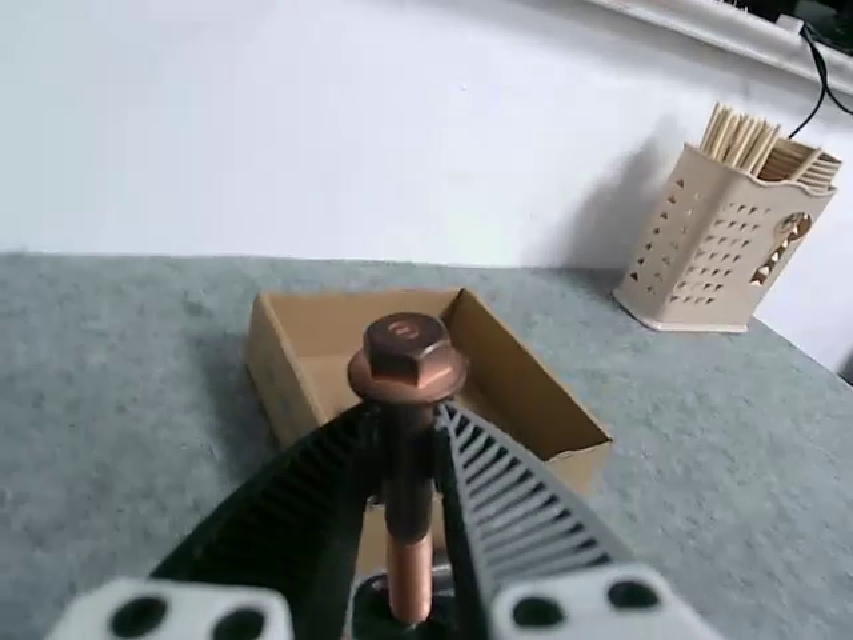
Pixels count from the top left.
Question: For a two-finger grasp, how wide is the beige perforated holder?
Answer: around 5.4 inches

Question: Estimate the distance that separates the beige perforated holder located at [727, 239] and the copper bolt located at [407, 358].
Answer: around 20.0 inches

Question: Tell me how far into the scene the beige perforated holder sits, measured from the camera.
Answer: around 21.0 inches

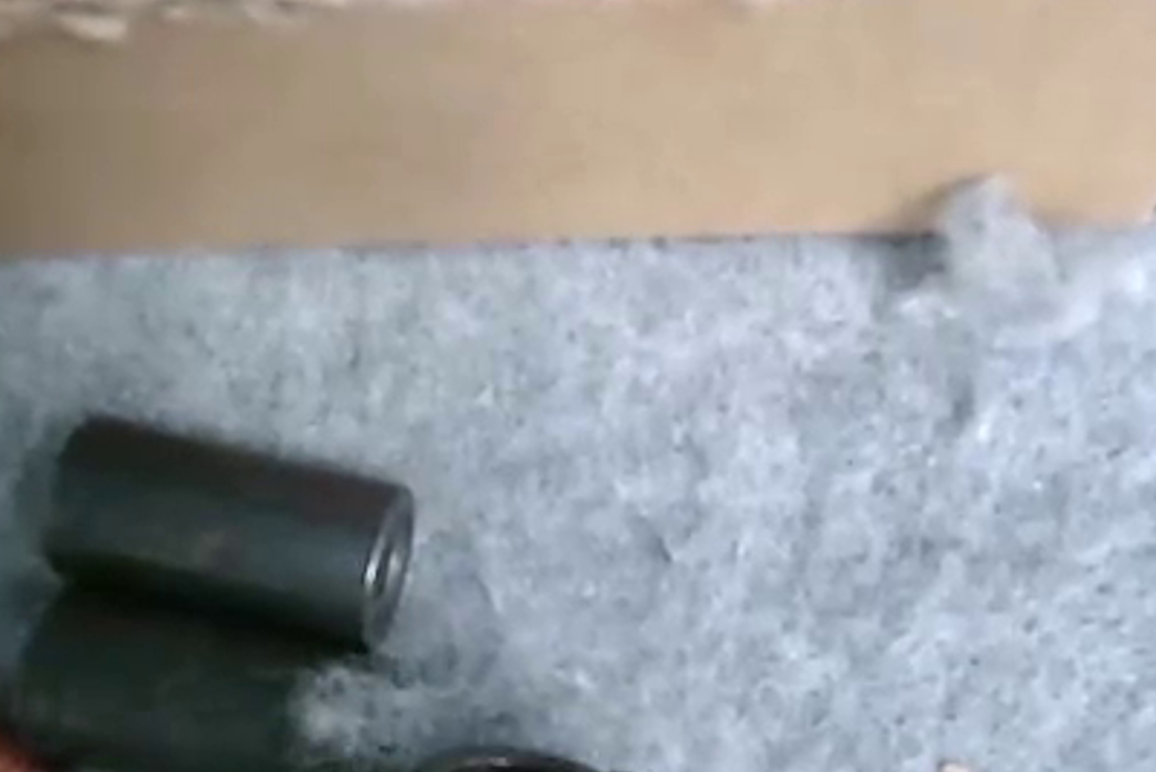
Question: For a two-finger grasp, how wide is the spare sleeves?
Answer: around 0.7 inches

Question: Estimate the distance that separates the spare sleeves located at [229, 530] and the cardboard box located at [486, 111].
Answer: around 1.8 inches

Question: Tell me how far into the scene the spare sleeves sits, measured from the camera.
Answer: around 5.0 inches

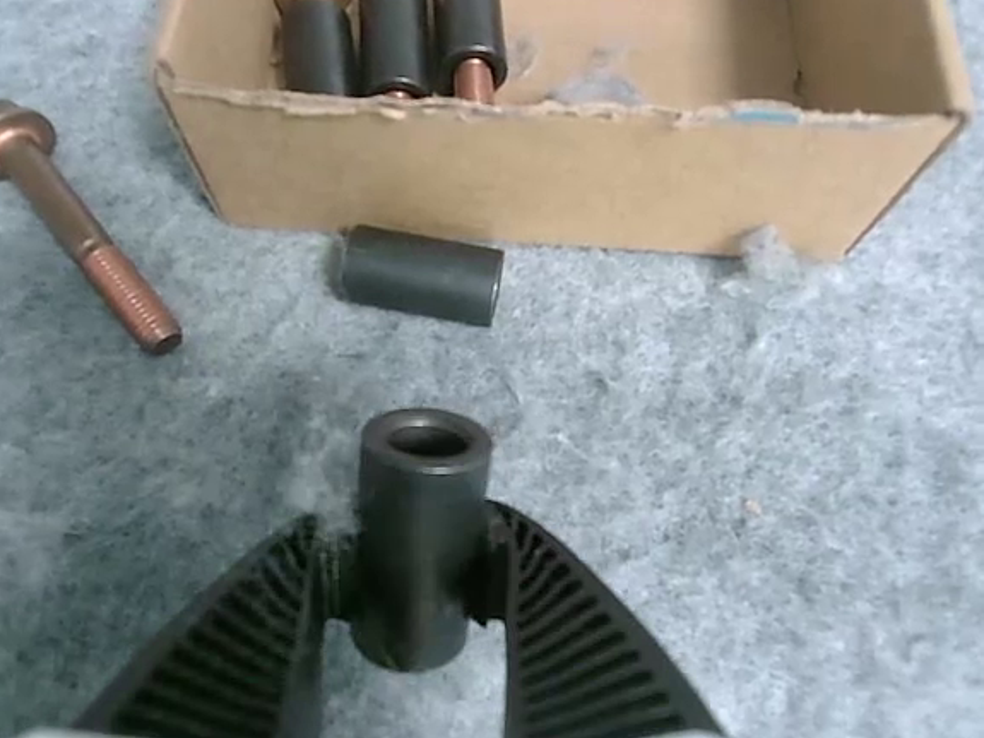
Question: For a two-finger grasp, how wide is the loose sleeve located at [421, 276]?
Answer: around 0.7 inches

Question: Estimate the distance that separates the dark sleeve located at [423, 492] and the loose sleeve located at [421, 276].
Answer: around 2.9 inches

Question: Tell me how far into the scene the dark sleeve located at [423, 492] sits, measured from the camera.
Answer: around 4.0 inches

